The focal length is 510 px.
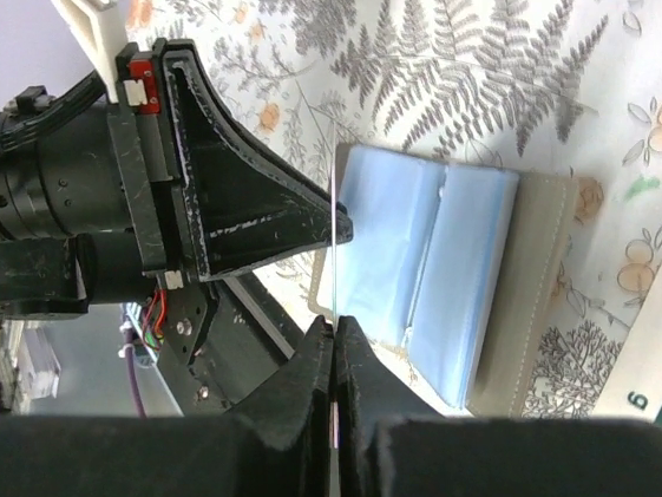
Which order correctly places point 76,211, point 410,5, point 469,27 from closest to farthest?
point 76,211, point 469,27, point 410,5

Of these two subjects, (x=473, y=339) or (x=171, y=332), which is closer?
(x=473, y=339)

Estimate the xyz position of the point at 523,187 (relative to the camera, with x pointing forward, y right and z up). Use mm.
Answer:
(185, 70, 22)

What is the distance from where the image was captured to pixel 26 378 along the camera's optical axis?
74.8 cm

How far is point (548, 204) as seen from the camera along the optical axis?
0.180m

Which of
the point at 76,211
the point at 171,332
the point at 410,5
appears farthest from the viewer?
the point at 171,332

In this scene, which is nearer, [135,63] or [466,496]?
[466,496]

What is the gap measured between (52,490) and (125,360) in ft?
1.706

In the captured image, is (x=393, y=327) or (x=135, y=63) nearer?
(x=135, y=63)

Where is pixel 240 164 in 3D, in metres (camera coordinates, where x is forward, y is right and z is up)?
(0.236, -0.041, 0.038)

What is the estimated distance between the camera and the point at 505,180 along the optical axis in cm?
18.4

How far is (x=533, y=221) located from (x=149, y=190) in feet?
0.494

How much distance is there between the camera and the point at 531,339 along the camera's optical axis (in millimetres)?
188

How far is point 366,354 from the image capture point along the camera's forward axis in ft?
0.354

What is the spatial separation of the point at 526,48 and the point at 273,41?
192 mm

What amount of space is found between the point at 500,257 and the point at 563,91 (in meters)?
0.080

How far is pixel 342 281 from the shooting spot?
0.940 feet

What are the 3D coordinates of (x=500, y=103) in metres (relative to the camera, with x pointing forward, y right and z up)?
(0.233, 0.078, 0.066)

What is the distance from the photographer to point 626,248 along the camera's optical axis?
19.4 centimetres

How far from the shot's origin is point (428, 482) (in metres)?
0.030

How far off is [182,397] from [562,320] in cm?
32.8

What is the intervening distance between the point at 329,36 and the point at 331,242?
0.444 ft

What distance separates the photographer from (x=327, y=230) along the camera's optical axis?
266 millimetres
